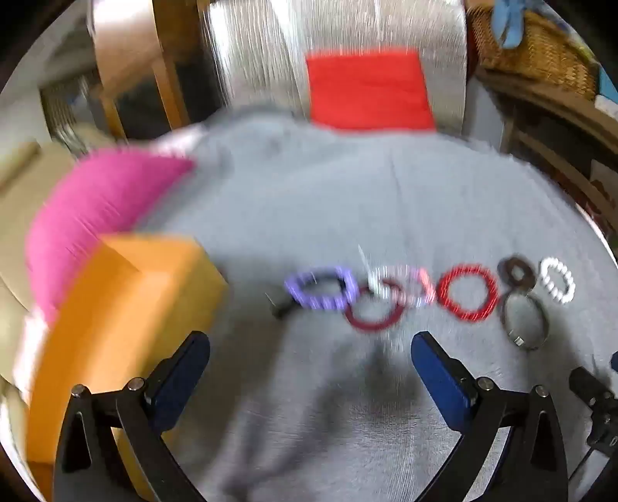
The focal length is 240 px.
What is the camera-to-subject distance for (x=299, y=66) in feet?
2.387

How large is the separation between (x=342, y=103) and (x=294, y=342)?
2.423 ft

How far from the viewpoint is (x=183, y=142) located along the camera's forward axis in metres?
0.536

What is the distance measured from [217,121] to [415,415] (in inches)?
26.78

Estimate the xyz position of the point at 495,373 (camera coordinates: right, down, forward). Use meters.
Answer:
(0.145, 0.091, 0.121)

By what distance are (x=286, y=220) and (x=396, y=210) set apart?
0.138m

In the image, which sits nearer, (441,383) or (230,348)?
(441,383)

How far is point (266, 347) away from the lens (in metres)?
0.176

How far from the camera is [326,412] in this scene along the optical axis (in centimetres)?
13.2

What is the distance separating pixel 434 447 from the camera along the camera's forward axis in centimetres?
9.7

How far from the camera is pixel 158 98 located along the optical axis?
641 millimetres

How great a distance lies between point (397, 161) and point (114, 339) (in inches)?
19.89

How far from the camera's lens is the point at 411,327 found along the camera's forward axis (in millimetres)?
168

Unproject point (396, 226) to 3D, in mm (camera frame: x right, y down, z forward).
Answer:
(100, -29, 256)

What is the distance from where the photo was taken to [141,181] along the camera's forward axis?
1.084ft

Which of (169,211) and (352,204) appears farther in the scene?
(169,211)

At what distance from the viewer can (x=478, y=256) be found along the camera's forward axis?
207mm

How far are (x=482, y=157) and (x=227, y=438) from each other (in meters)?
0.653

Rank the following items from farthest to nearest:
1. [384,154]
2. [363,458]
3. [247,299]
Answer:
1. [384,154]
2. [247,299]
3. [363,458]

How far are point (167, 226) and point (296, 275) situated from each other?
0.261m

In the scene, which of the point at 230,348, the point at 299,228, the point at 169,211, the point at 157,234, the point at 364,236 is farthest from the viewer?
the point at 169,211

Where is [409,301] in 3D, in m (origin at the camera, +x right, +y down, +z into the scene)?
(0.086, 0.042, 0.185)

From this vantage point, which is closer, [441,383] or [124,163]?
[441,383]
